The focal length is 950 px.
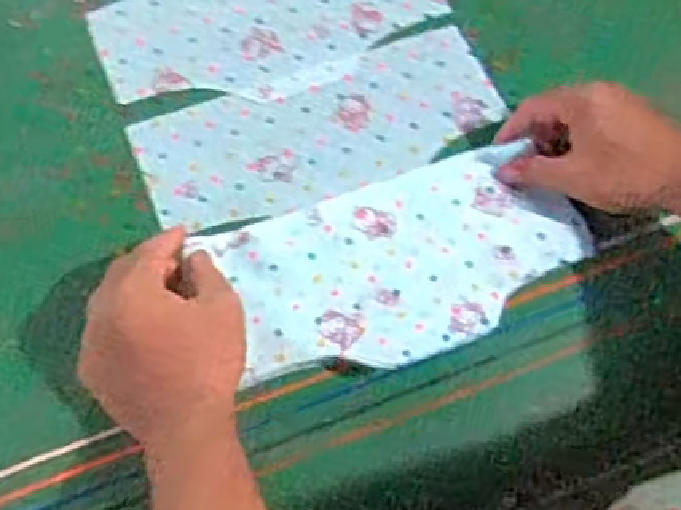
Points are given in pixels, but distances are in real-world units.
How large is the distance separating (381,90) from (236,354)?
0.28 meters

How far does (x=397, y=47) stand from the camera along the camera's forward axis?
0.78 m

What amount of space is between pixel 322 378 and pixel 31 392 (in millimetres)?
197

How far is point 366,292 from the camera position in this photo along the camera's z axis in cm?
66.2

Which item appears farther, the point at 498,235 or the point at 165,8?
the point at 165,8

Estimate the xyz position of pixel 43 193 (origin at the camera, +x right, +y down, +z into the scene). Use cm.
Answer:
(-21.9, -4.5, 69.3)

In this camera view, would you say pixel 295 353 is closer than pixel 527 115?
Yes

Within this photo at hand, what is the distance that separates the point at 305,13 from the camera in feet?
2.60

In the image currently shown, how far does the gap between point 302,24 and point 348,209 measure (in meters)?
0.19

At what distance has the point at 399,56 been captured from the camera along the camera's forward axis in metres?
0.78

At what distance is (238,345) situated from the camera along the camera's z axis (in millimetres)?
591

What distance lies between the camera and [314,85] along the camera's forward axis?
2.483ft

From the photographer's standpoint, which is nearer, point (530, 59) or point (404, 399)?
point (404, 399)

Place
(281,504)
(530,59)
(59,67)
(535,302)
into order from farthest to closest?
(530,59) → (59,67) → (535,302) → (281,504)

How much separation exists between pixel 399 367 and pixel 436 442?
2.24 inches

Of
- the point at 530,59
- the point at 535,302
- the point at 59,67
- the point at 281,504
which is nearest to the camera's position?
the point at 281,504

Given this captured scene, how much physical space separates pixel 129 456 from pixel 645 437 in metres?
0.35

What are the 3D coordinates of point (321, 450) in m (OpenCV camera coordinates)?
(-0.013, 0.130, 0.627)

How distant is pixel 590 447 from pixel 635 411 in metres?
0.04

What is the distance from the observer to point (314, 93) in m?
0.75

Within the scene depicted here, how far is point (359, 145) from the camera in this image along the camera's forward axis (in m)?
0.73

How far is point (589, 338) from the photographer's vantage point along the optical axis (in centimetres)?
68.0

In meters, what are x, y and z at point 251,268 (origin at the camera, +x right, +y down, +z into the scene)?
(-0.063, 0.010, 0.664)
